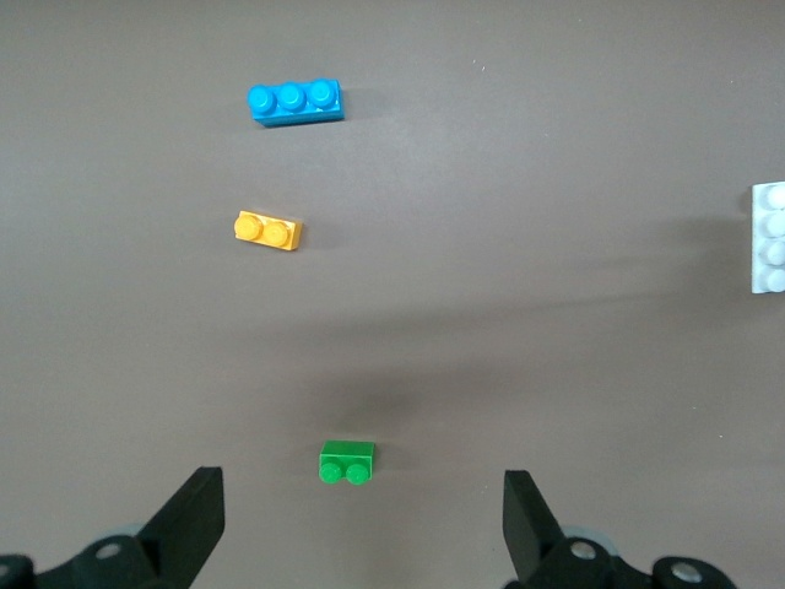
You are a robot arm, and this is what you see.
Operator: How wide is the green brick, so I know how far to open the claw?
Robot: I'd put it at 6.1 cm.
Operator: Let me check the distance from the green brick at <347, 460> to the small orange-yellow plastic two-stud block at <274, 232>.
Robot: Approximately 27.9 cm.
